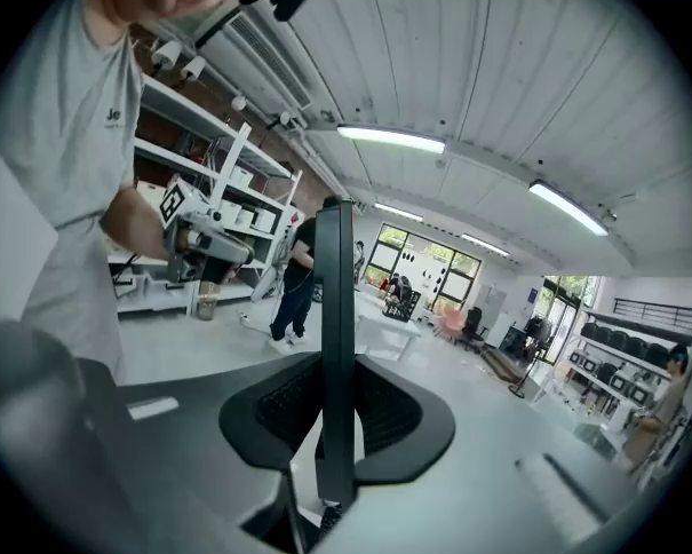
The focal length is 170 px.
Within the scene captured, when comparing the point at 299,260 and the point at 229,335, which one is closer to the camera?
the point at 299,260

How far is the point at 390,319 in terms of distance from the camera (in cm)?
151.3

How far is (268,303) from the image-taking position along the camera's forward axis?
2560 mm

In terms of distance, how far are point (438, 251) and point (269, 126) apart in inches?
204.43

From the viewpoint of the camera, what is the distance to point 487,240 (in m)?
3.42

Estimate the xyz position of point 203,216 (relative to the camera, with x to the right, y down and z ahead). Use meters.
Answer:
(-0.222, -0.092, 0.213)

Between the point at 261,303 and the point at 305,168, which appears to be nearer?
the point at 261,303

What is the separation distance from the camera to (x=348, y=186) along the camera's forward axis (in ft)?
12.92

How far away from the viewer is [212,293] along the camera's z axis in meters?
1.71

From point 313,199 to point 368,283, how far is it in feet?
10.62

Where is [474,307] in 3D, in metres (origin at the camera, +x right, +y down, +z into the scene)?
(3.536, 0.857, 4.140)

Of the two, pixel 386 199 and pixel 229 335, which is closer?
pixel 229 335

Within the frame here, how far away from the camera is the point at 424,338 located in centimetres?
385.0

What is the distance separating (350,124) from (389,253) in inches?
168.99

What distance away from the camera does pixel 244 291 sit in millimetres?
2205

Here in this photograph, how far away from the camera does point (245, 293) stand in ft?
7.08

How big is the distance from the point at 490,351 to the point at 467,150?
5.01 m
